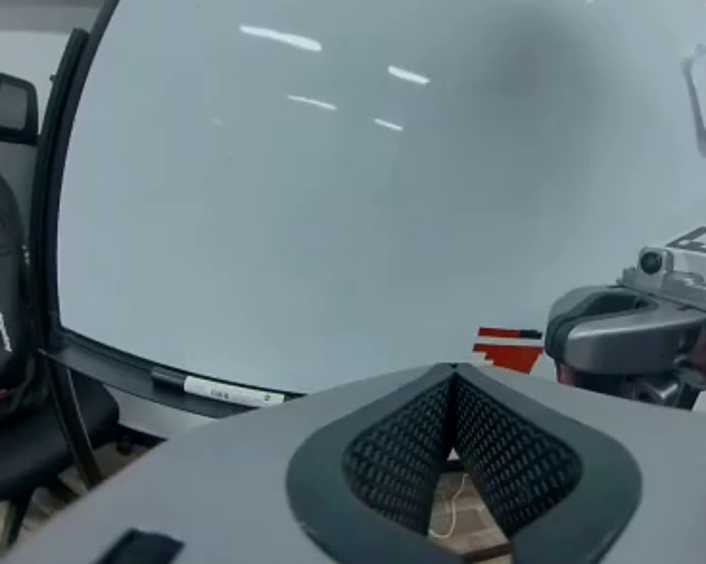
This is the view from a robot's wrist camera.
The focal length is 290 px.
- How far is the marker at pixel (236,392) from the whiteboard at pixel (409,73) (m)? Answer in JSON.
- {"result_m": 0.363}
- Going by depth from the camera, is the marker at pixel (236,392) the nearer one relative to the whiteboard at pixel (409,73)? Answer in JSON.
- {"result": false}
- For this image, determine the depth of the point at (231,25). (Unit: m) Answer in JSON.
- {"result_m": 0.216}
